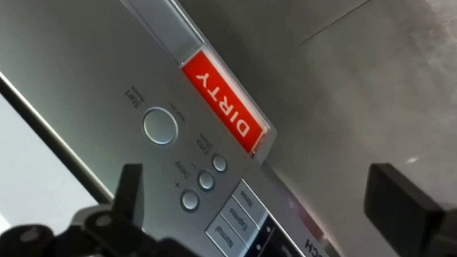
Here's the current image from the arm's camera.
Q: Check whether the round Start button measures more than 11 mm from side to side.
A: yep
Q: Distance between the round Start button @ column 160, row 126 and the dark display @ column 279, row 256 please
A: My estimate is 109 mm.
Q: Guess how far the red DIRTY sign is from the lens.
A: I'd estimate 287 mm.
